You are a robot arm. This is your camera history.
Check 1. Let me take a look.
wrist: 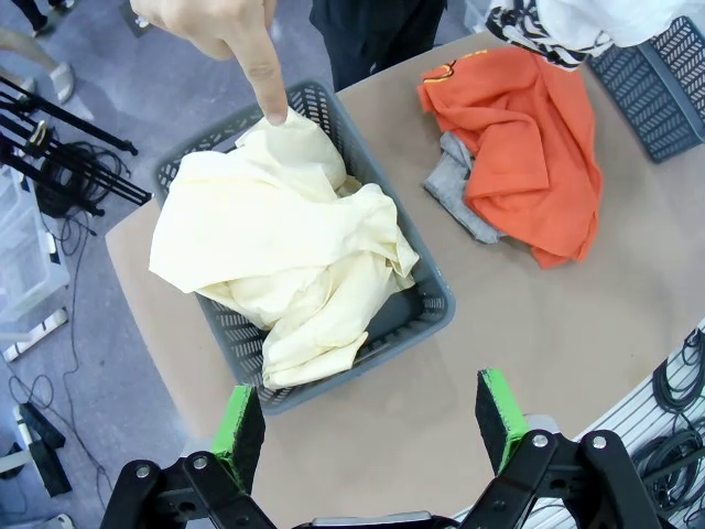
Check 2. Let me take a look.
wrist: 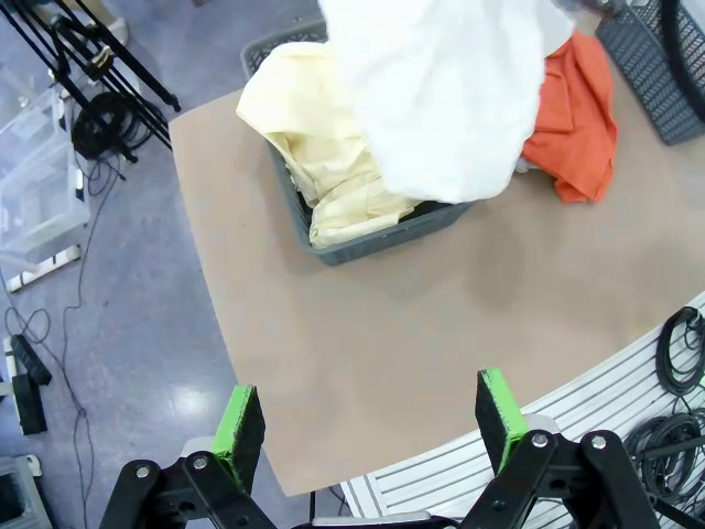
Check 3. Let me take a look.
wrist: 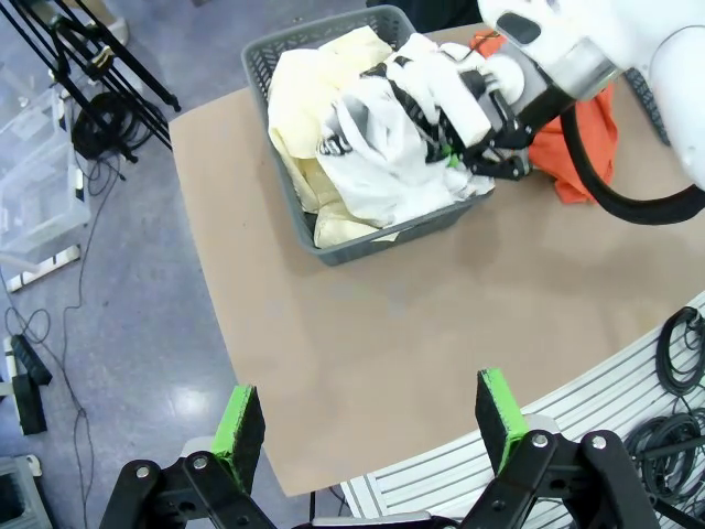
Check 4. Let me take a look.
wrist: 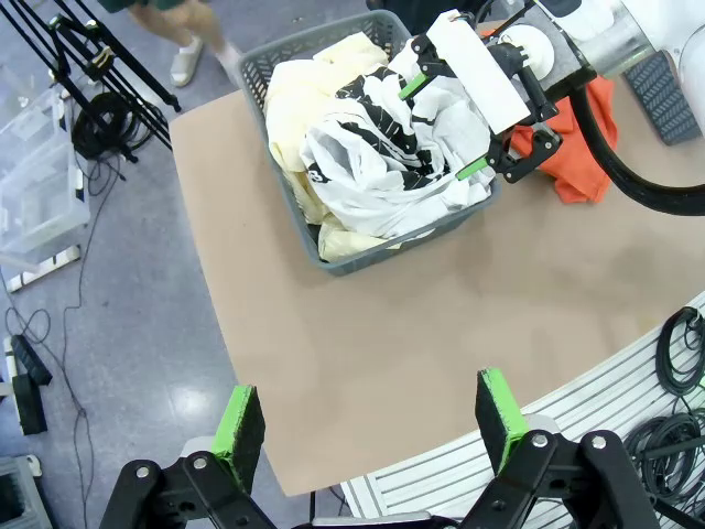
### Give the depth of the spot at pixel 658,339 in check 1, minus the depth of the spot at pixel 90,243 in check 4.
-99.2 centimetres

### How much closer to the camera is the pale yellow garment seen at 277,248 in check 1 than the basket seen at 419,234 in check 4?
7.3 centimetres

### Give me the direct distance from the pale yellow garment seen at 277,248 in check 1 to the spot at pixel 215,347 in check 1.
22.3 centimetres

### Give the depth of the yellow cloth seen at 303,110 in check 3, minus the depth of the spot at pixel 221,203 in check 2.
-13.9 centimetres

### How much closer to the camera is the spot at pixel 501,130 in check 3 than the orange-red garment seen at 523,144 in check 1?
16.6 centimetres

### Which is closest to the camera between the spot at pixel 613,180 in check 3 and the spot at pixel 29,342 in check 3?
the spot at pixel 613,180 in check 3

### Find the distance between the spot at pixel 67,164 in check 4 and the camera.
147.4 centimetres

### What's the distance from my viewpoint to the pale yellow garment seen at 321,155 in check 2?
42.9 centimetres

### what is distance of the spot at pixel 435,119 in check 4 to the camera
39.5 centimetres

